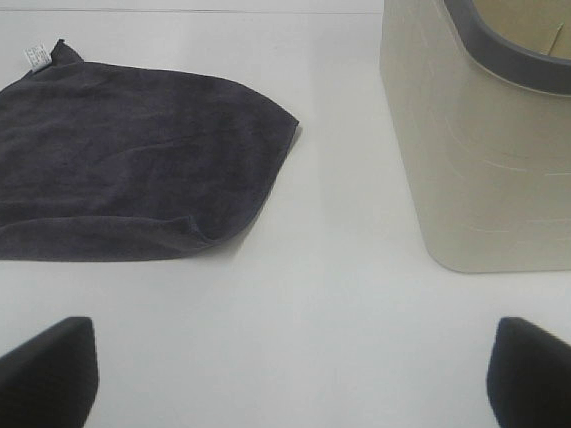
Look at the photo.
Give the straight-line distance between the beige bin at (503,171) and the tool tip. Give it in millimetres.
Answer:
~241 mm
